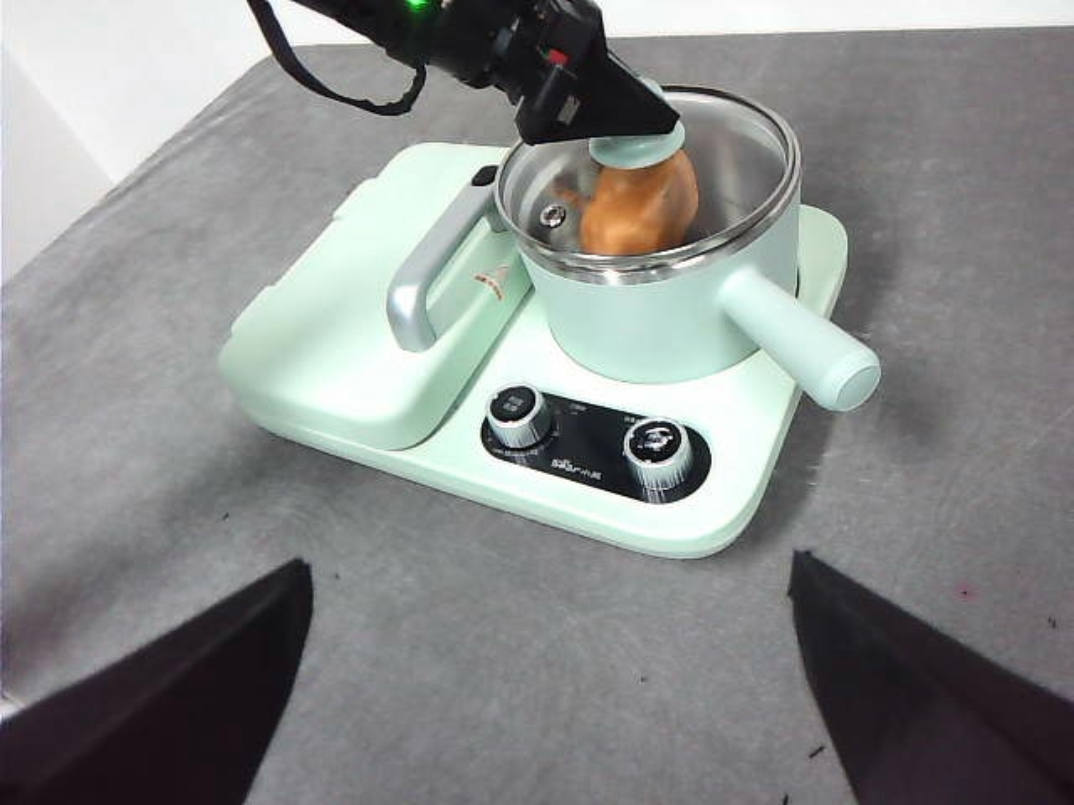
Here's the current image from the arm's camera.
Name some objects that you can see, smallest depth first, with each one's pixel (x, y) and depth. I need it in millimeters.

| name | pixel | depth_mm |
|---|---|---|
| mint green cooking pot | [700, 307] | 380 |
| brown potato | [638, 210] | 411 |
| mint green electric cooker | [447, 327] | 456 |

